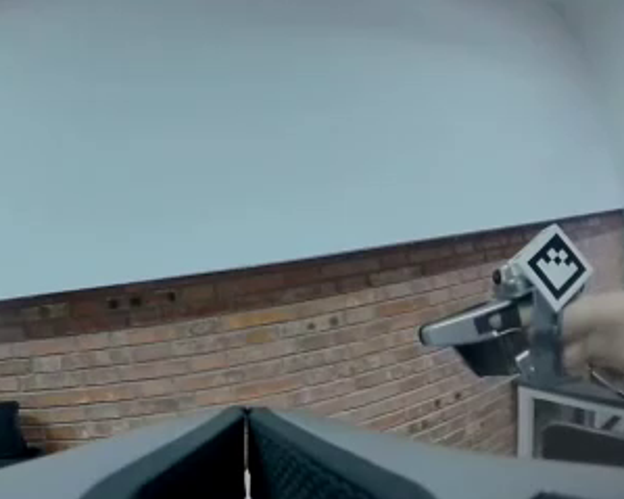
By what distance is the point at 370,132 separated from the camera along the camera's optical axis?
3.654 ft

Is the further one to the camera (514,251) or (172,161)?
(514,251)

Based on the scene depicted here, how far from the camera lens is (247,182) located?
0.932 meters

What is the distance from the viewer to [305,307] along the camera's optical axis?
1079 mm

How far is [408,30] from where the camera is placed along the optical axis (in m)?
1.295

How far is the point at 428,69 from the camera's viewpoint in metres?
1.282

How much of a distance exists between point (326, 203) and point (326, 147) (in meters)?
0.198

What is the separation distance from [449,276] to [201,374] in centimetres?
103.2

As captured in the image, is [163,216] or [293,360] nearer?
[163,216]

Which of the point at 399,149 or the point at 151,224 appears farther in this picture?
the point at 399,149

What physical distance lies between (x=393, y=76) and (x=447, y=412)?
1.360m

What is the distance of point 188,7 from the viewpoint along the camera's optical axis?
0.965m

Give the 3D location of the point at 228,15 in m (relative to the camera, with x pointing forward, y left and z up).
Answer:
(1.011, 0.272, 0.893)

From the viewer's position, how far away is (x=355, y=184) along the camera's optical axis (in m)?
1.057

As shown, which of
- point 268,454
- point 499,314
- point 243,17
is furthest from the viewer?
point 243,17

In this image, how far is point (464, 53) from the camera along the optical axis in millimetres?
1399

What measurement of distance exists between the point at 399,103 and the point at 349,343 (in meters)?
0.918

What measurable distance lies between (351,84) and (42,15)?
4.068 feet

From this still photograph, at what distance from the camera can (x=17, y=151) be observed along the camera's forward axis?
2.284 feet

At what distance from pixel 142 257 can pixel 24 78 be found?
81.1 cm

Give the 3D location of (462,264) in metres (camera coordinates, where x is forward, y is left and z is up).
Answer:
(1.337, -0.640, -0.059)

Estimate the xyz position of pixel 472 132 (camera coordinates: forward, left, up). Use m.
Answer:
(1.301, -0.699, 0.491)

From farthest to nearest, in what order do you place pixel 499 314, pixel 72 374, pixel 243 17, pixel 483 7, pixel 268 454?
pixel 483 7
pixel 243 17
pixel 72 374
pixel 499 314
pixel 268 454
